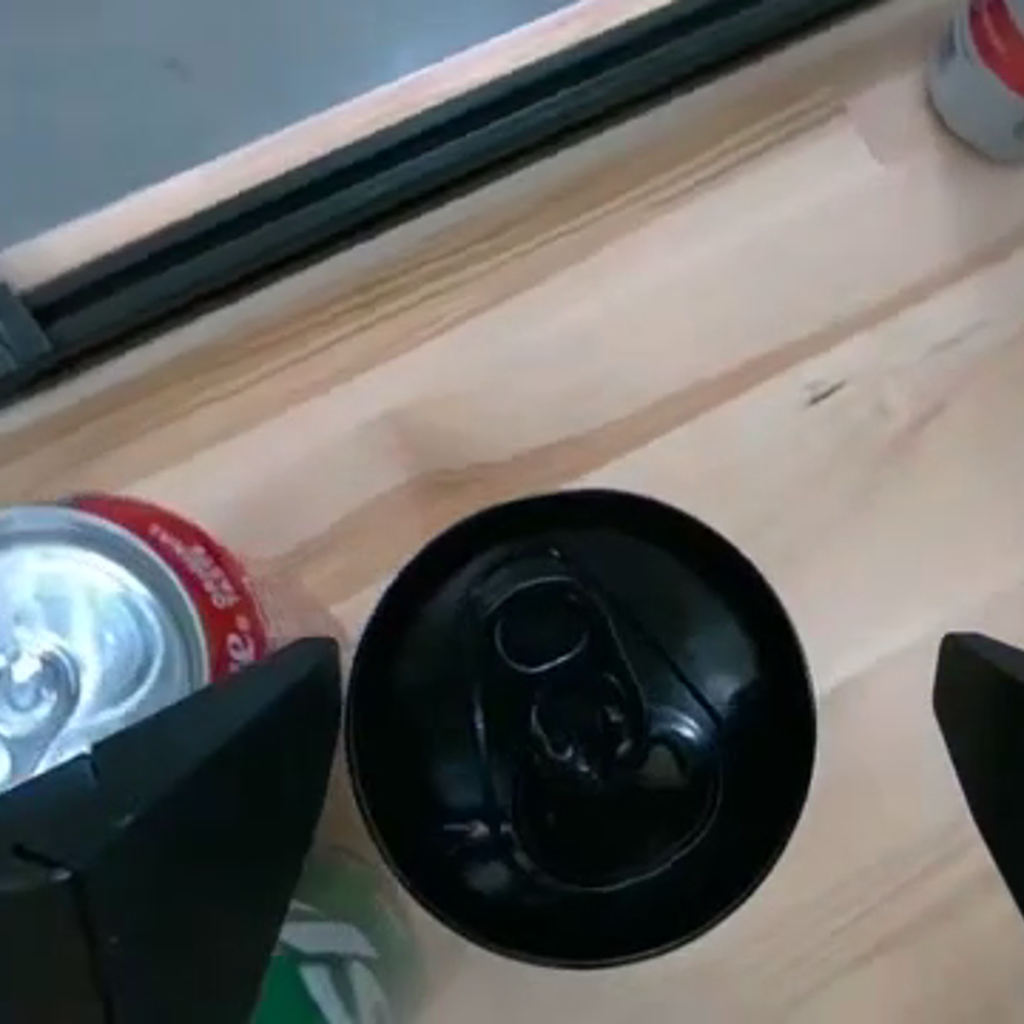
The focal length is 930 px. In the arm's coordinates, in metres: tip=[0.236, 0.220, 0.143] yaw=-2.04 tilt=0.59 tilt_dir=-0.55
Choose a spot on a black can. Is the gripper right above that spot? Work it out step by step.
Black can: at (581, 709)
Where the gripper would land: (641, 684)
Error right in the picture ≈ -0.007 m
Error up in the picture ≈ -0.004 m
Picture right, in the arm's axes = (cos(yaw), sin(yaw)) = (cos(-2.04), sin(-2.04)) = (-0.452, -0.892)
Picture up, in the arm's axes = (-sin(yaw), cos(yaw)) = (0.892, -0.452)
Move = error right × picture right + error up × picture up = -0.007 × (-0.452, -0.892) + (-0.004) × (0.892, -0.452) = (0.000, 0.008) m
New position = tip + move = (0.236, 0.220) + (0.000, 0.008) = (0.236, 0.228) m
Distance to move = √(0.000² + 0.008²) = 0.008 m
Lined up (within 0.02 m)? 0.008 < 0.02, so yes
